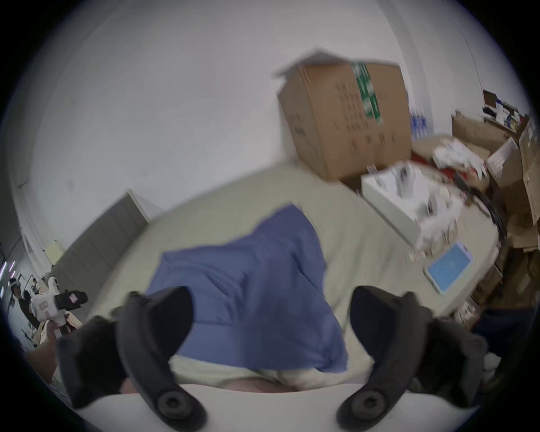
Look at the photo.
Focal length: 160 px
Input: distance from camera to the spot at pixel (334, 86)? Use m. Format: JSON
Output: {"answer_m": 0.437}
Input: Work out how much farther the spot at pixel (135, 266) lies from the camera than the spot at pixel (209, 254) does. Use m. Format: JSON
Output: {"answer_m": 0.158}
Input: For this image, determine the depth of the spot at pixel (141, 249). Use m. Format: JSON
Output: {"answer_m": 0.801}
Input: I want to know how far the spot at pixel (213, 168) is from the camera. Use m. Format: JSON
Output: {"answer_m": 1.152}
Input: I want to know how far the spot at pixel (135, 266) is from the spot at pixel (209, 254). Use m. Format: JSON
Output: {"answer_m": 0.586}
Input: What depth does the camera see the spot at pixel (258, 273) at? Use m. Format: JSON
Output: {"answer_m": 0.387}
